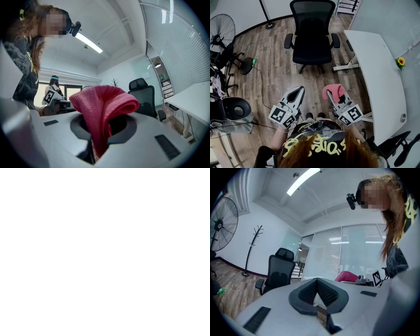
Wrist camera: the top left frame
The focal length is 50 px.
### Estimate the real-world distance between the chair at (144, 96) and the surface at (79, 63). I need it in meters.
About 3.18 metres

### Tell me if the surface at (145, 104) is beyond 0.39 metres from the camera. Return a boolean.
True

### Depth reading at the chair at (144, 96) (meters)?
About 0.76 metres

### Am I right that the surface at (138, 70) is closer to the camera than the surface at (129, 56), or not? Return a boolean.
True

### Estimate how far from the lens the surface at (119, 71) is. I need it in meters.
About 2.54 metres

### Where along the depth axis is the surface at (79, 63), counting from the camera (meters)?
About 2.59 metres

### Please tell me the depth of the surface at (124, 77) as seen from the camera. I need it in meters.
About 2.32 metres

